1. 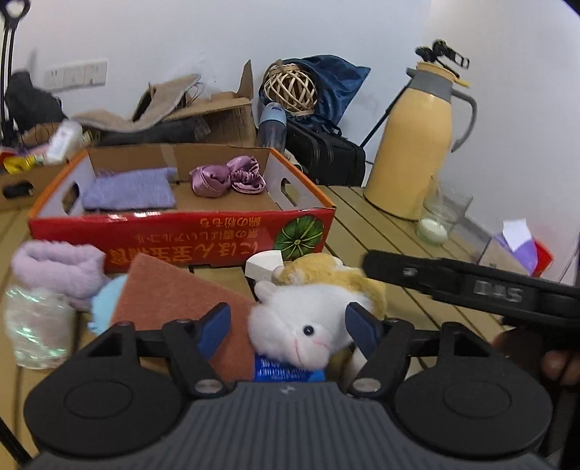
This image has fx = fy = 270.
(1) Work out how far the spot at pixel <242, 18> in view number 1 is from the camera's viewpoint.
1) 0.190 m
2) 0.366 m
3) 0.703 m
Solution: 3)
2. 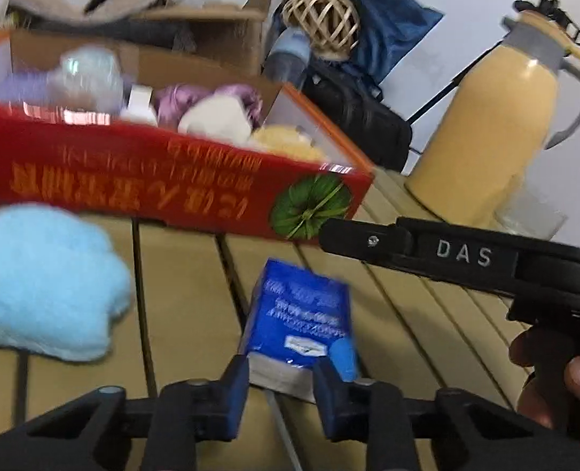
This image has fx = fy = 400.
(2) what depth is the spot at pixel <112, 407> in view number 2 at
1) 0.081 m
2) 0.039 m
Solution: 1)
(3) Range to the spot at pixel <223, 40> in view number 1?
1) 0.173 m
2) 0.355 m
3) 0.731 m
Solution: 3)
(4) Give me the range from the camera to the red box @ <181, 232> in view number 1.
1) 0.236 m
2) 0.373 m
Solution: 1)
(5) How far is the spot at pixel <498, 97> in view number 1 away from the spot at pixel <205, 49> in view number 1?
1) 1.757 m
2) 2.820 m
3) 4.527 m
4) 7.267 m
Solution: 1)
